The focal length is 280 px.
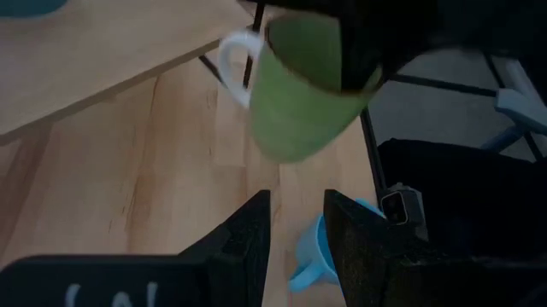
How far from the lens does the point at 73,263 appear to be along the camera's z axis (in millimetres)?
35

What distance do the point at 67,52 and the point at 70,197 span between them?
0.169m

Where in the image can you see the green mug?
(298, 89)

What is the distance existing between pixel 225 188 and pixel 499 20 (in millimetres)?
313

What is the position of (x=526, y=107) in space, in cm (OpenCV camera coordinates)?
(64.5, -12.4, 70.2)

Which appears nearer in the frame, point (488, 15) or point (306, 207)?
point (488, 15)

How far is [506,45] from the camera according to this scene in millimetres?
128

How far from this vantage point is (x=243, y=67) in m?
0.456

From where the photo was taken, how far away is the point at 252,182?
0.380m

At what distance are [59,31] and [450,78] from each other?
2.280 metres

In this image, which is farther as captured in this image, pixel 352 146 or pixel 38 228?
pixel 352 146

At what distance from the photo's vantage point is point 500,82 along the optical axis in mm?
2071

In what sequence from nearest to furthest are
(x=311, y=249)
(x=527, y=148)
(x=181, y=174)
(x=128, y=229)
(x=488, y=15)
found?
(x=488, y=15), (x=311, y=249), (x=128, y=229), (x=181, y=174), (x=527, y=148)

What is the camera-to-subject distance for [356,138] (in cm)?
45.9

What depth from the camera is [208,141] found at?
38.8 centimetres

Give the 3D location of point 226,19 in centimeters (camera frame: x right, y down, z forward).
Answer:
(-5.2, -14.7, 29.6)

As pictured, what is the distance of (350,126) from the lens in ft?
1.533

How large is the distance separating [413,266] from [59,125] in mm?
421
